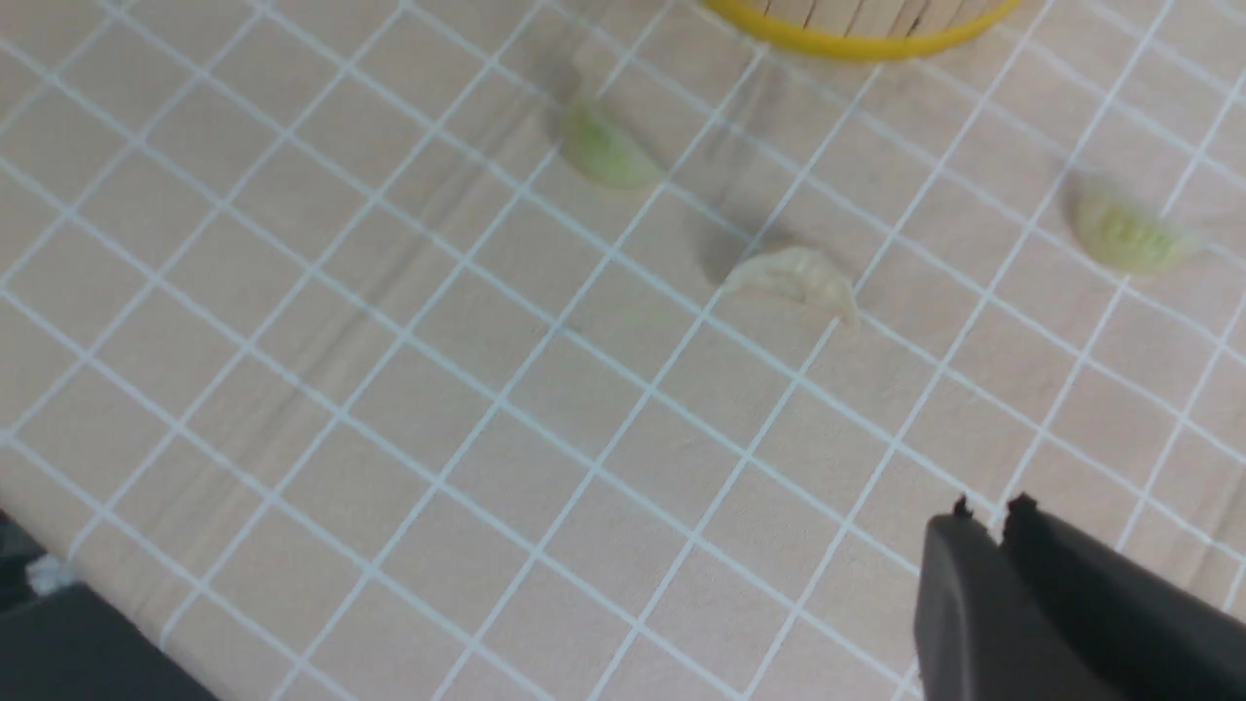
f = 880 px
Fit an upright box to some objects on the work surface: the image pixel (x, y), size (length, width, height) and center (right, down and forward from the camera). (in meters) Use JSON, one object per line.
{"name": "white curved food piece", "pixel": [801, 275], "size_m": [0.057, 0.017, 0.031], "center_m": [0.072, -0.028, 0.369]}
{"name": "green vegetable piece", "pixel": [1118, 233], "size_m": [0.059, 0.041, 0.018], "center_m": [0.226, -0.051, 0.388]}

